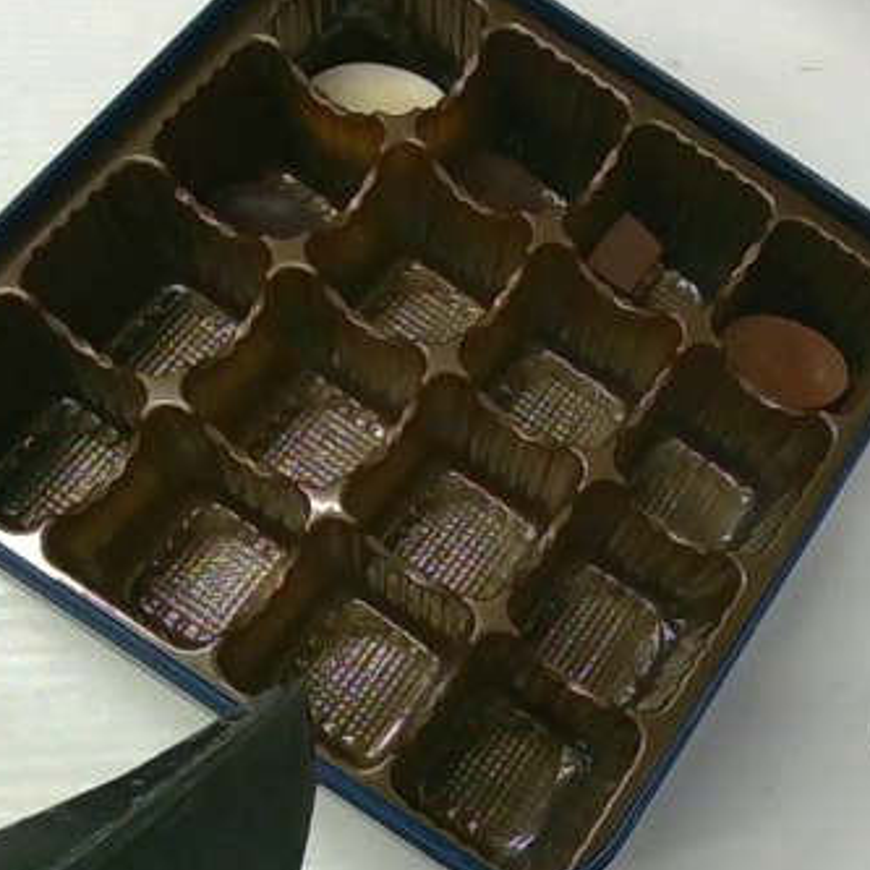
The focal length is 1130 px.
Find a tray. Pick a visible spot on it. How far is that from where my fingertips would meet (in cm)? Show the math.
Where the fingertips would meet: pixel (596, 709), depth ≈ 15.0 cm
Tray: pixel (380, 466), depth ≈ 25.9 cm
Forward = object depth − fingertip depth = 25.9 − 15.0 = 10.9 cm
Right of the fingertips ≈ -5.1 cm
Down from the fingertips ≈ -4.3 cm
Distance = √(forward² + right² + down²) = √(10.9² + (-5.1)² + (-4.3)²) = 12.8 cm
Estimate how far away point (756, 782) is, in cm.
29.3
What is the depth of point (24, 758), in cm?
26.6
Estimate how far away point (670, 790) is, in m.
0.289
